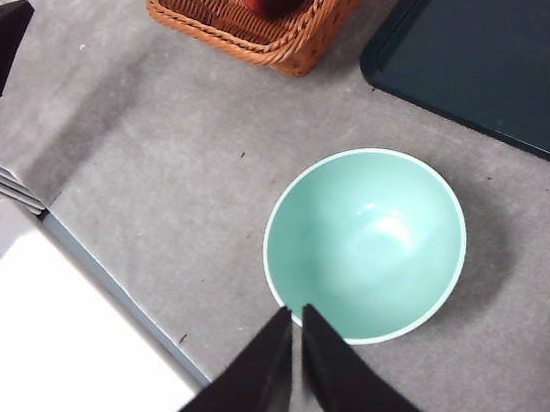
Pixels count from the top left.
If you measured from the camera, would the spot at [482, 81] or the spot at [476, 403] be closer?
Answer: The spot at [476, 403]
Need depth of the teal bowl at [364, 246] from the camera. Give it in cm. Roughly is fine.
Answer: About 31 cm
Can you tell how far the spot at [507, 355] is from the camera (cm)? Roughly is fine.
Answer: About 26 cm
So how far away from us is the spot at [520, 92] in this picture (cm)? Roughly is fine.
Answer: About 31 cm
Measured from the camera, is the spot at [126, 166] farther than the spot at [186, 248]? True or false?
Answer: True
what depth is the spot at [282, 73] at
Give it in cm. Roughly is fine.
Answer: About 41 cm
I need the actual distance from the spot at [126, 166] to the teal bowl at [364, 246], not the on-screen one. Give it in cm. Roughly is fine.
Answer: About 26 cm
